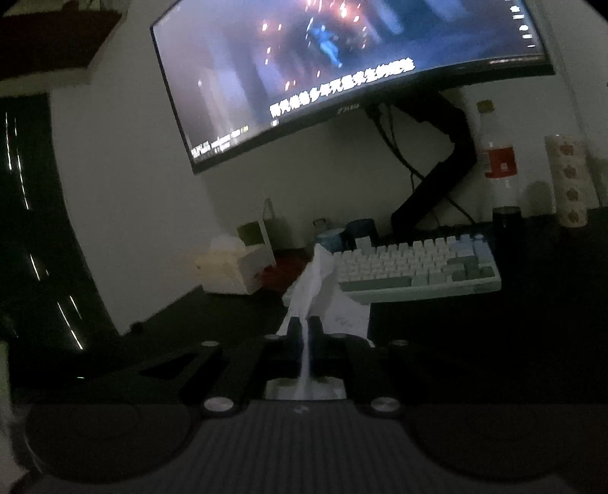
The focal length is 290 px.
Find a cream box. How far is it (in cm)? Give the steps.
Position in the image: (235, 270)
Endpoints: (232, 293), (233, 247)
Size in pixels = sqrt((233 - 232)**2 + (293 - 247)**2) = 46 px
Actual size ~ 8.7 cm
Depth = focal length * actual size / size in pixels = 290 * 8.7 / 46 = 54.8 cm
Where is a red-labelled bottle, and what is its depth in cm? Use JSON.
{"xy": [500, 159], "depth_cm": 33.9}
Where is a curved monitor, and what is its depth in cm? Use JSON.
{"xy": [341, 68], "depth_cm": 30.7}
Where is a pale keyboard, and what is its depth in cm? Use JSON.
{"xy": [414, 266], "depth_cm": 36.5}
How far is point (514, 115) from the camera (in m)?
0.40
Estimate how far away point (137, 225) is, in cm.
89.9
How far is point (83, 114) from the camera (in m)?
0.87
